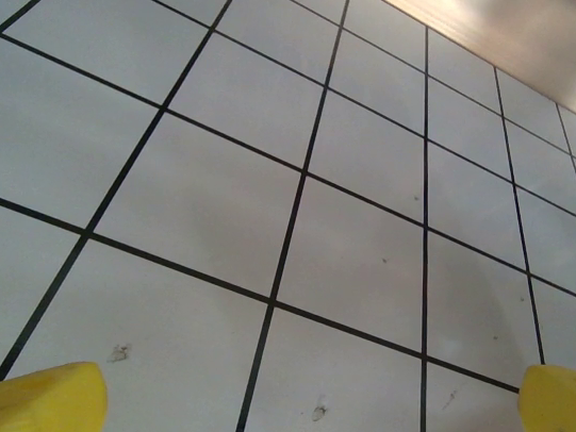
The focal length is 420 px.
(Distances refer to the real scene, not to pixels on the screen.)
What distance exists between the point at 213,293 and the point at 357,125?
0.191 m

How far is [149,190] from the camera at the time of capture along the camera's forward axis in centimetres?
23.7

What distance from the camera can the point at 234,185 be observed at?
261 mm

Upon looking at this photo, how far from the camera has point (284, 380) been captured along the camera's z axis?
208 millimetres

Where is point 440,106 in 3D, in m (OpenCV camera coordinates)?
(0.148, -0.106, 0.406)

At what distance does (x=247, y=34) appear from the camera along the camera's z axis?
0.347 m

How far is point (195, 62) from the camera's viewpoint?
0.306 meters

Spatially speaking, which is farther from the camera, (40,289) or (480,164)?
(480,164)

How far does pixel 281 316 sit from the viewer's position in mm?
226

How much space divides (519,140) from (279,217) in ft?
1.029

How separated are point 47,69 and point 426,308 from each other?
0.273 metres

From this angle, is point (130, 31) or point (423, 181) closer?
point (130, 31)

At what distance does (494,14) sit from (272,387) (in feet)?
1.555

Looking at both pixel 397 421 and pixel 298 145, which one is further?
pixel 298 145

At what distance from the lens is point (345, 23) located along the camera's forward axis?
418 millimetres

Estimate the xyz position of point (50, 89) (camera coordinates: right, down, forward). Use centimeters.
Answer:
(-13.5, -7.2, 24.8)

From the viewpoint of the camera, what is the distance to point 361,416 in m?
0.212
